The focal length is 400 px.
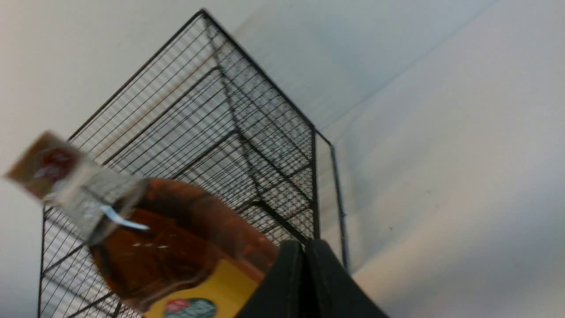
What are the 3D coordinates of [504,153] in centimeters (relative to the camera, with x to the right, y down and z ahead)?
(20.1, -0.8, 36.5)

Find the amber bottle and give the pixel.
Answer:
(176, 239)

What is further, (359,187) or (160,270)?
(359,187)

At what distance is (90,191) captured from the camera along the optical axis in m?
0.210

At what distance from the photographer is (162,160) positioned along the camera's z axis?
0.629m

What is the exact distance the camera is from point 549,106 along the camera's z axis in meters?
0.364

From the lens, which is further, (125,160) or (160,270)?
(125,160)

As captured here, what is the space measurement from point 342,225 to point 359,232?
1.12 inches

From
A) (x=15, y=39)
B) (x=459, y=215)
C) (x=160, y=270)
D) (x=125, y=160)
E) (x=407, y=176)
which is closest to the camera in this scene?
(x=160, y=270)

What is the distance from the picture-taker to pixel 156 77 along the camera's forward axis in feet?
1.802

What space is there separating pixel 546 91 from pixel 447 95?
0.383ft

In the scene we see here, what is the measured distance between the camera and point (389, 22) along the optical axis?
0.518 m

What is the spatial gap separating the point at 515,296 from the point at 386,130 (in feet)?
1.484

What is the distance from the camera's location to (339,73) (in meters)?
0.561

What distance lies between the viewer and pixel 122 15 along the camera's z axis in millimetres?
508

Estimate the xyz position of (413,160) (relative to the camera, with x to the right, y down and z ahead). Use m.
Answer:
(0.145, -0.003, 0.446)

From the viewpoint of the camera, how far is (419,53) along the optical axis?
1.781ft

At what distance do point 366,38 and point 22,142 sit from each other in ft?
1.767
